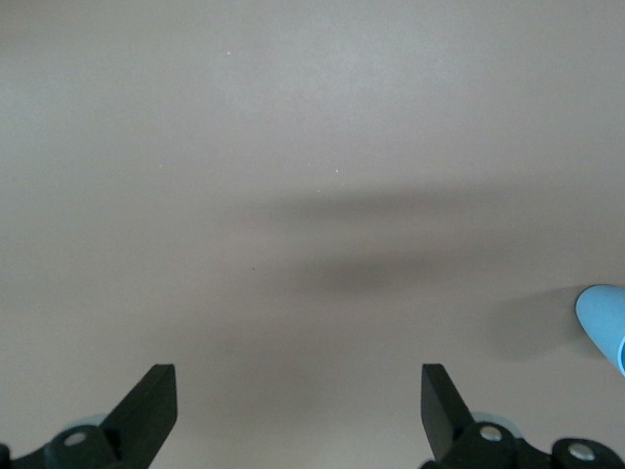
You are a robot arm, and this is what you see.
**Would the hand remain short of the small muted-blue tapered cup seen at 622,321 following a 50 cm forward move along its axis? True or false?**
false

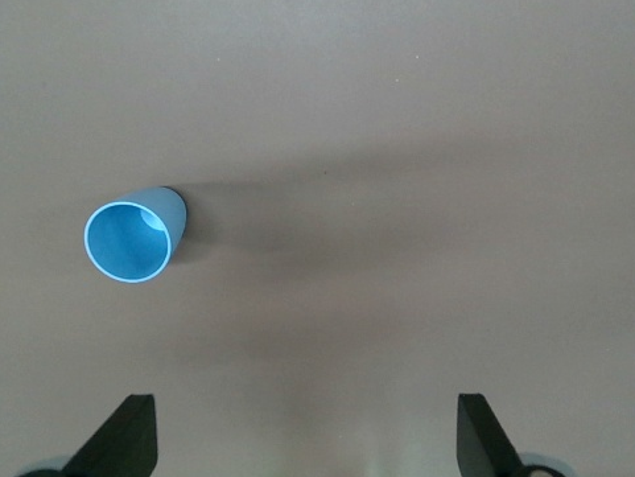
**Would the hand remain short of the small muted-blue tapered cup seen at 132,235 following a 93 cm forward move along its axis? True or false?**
false

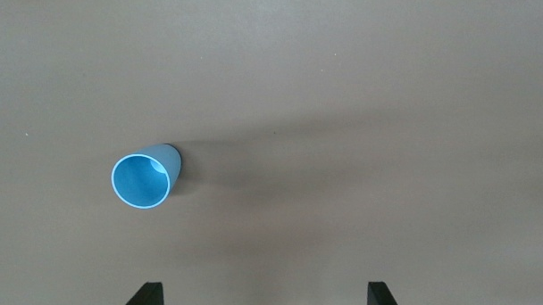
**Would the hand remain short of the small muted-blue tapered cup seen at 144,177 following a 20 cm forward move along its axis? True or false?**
true

